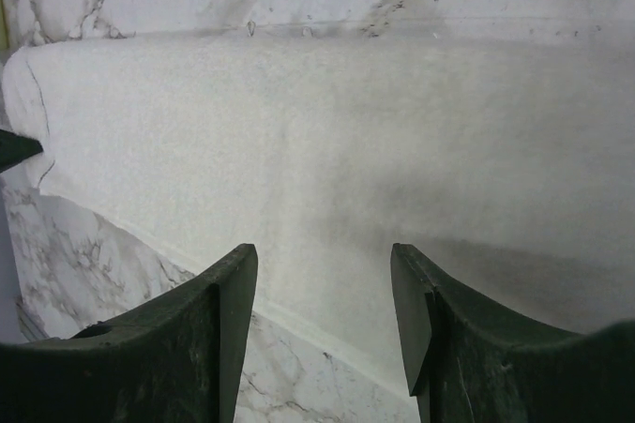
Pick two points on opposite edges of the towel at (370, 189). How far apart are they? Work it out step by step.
True size ≈ 15.6 cm
Opposite edges: (368, 374), (372, 38)
Size in pixels = √((372 - 368)² + (374 - 38)²) = 336 px
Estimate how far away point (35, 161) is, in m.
0.45
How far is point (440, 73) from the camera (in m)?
0.15
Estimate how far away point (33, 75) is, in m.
0.41
